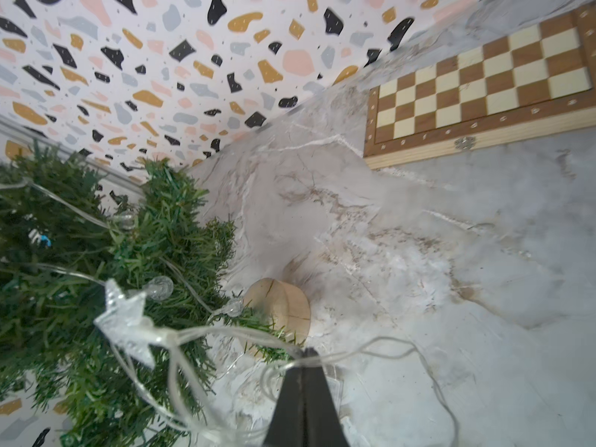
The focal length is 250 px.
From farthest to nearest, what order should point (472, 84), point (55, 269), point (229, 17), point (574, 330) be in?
point (229, 17) > point (472, 84) > point (574, 330) > point (55, 269)

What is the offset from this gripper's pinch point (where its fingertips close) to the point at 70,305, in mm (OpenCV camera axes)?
(-142, -3, 62)

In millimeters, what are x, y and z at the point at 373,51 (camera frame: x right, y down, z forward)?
(141, -299, 463)

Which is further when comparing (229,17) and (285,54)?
(285,54)

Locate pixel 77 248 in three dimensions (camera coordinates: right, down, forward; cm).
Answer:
(-14.5, 1.5, 16.9)

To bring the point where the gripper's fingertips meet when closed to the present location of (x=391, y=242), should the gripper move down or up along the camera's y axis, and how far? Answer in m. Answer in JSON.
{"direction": "up", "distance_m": 0.027}

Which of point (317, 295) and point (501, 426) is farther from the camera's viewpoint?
point (317, 295)

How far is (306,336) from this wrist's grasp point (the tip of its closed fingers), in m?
0.254

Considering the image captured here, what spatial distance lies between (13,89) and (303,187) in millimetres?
699

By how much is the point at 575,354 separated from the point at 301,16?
0.530 metres

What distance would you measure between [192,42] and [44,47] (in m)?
0.290

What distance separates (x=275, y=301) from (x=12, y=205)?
0.246m

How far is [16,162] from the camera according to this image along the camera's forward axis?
152mm

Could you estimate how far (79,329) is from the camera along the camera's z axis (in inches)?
6.52

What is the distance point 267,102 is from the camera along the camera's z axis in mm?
577

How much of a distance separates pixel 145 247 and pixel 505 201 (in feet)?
1.106

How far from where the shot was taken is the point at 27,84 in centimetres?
56.5

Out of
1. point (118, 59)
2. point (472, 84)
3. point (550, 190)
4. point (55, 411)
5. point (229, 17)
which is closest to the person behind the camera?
point (550, 190)

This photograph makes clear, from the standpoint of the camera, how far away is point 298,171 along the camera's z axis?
1.526 ft

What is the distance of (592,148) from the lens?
0.755 feet

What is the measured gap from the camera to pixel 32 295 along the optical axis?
151mm

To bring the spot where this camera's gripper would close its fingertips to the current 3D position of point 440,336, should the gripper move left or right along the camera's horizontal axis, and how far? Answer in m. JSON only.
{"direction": "right", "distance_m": 0.142}

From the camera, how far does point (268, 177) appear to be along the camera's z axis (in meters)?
0.516

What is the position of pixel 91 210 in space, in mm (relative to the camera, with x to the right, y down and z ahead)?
(-138, -8, 171)

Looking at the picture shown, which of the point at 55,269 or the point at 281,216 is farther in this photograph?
the point at 281,216

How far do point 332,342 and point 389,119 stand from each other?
0.949 ft

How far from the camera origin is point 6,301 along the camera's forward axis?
14.6cm
